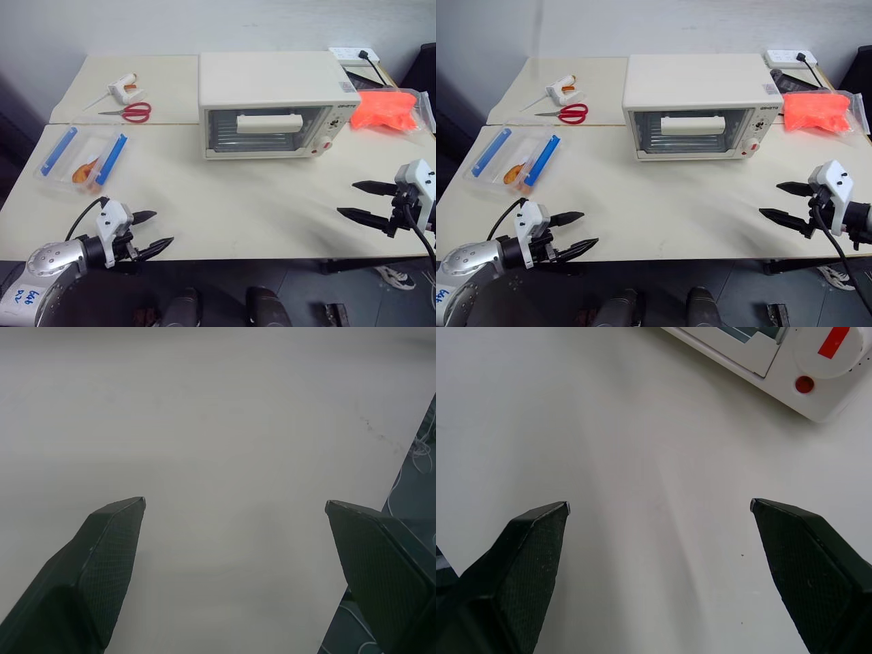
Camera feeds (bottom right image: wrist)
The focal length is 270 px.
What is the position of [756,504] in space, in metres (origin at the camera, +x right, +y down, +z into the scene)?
(0.039, 0.006, 0.099)

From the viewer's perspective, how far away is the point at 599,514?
187mm

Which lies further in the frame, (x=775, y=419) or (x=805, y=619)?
(x=775, y=419)

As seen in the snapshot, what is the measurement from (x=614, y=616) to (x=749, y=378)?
0.630 ft

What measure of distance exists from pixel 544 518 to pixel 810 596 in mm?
74

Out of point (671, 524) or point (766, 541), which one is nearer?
point (766, 541)

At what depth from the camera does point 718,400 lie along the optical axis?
0.755ft

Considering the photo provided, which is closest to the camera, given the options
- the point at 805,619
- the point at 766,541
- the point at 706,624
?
the point at 805,619

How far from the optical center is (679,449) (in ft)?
0.691

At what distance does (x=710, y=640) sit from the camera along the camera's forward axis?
0.147m

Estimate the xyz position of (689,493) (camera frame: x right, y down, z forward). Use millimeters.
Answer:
(28, 3, 193)

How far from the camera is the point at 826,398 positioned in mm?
181

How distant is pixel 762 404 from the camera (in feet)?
0.742

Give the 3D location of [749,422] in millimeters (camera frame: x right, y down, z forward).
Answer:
(81, -55, 220)

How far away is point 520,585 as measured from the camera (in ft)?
0.206

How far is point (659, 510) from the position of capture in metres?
0.188

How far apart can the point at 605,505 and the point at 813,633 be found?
0.146 meters

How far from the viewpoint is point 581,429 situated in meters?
0.222

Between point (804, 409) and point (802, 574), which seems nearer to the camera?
point (802, 574)

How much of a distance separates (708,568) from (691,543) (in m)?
0.019

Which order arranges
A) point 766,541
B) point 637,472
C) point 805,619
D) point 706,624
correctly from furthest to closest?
point 637,472
point 706,624
point 766,541
point 805,619

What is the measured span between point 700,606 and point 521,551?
4.84 inches
